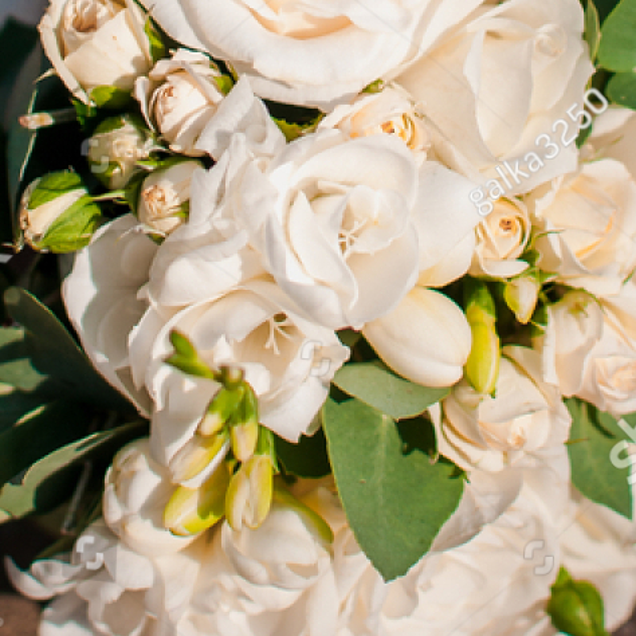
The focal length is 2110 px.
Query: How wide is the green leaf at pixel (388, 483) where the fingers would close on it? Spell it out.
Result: two centimetres
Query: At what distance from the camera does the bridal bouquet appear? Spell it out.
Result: thirty-eight centimetres
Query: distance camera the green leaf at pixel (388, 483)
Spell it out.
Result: forty centimetres
